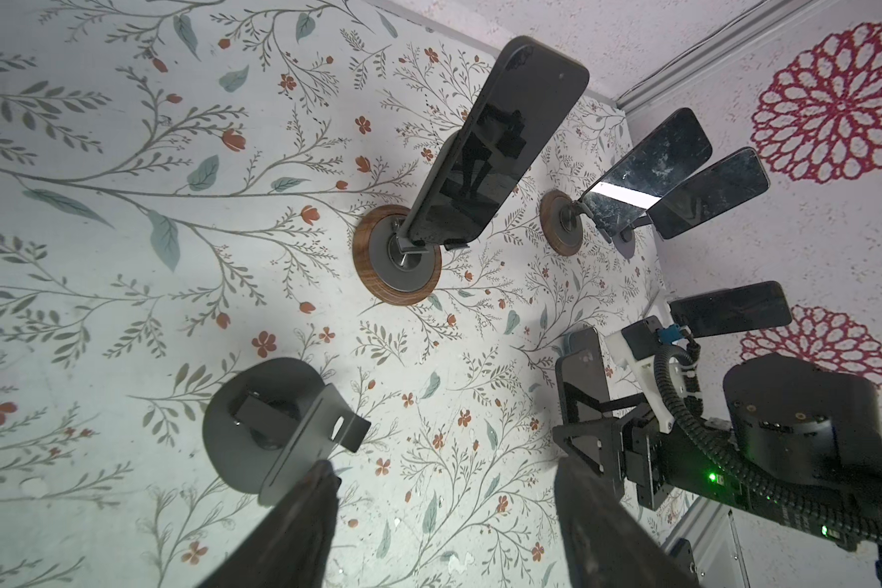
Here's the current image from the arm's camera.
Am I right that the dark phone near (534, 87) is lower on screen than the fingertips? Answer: no
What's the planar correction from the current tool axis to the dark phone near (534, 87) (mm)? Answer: right by 50mm; up by 97mm
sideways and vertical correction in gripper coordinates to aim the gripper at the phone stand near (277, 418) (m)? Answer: left by 0.112m; down by 0.085m
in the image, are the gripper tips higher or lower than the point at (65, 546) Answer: higher
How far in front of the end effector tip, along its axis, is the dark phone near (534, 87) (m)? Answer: 0.154m
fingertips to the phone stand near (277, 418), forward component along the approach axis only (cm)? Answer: 10.1cm
